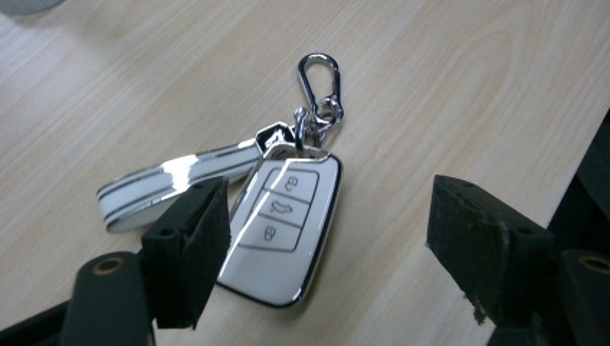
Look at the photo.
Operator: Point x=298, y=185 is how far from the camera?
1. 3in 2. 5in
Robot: 2
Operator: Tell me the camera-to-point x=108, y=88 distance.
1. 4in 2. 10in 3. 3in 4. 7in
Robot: 4
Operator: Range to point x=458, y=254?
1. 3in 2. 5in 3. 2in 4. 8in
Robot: 1
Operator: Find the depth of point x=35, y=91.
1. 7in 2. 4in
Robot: 1
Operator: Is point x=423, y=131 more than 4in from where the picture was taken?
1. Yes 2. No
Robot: 1
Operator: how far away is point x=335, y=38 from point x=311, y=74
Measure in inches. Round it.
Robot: 1in.
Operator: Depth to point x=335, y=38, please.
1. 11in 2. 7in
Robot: 2
